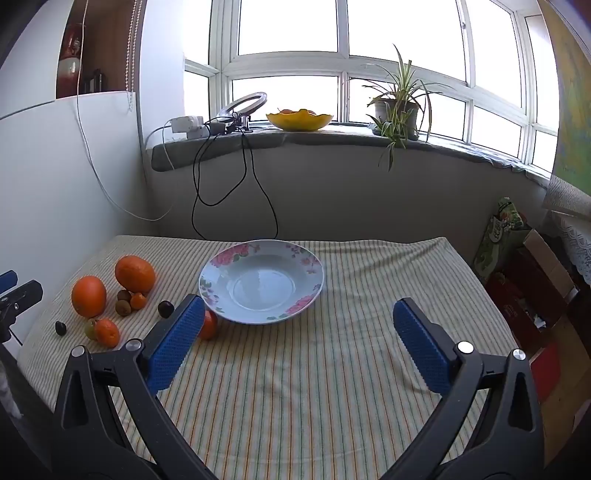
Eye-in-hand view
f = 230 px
- Tell me how far into the scene the spot at pixel 360,66 sits, measured from the camera. Report lengths in centimetres. Tell me briefly.
- It's 100.1 centimetres away.
- Depth to the spot at pixel 258,286, please. Report lengths in centimetres. Tell me briefly.
- Looks like 33.2 centimetres.
- What distance is there between the spot at pixel 193,153 and the spot at pixel 360,66? Report lengths in centimetres. Tell me briefly.
- ~107.1 centimetres
- Estimate the distance between the camera and the spot at pixel 152,218. Report lengths in centimetres. Tell me briefly.
- About 66.8 centimetres.
- What's the distance from my viewpoint to the spot at pixel 236,64? Report lengths in centimetres. Tell me briefly.
- 102.3 centimetres, roughly.
